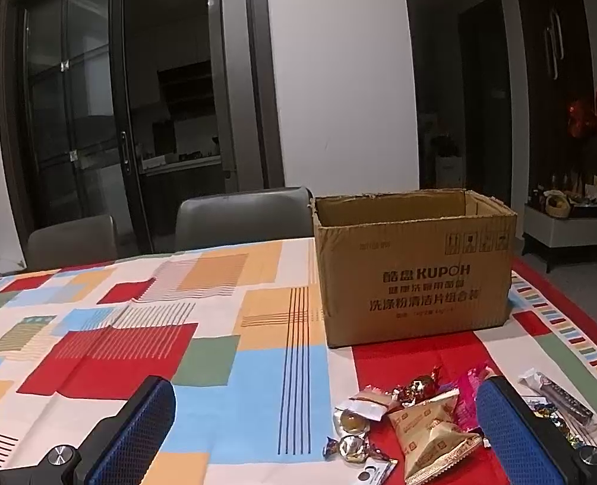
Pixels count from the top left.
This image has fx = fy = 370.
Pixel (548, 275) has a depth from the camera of 2.02 meters.
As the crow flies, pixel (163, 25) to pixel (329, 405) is 4.05 meters.
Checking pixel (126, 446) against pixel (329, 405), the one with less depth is pixel (126, 446).
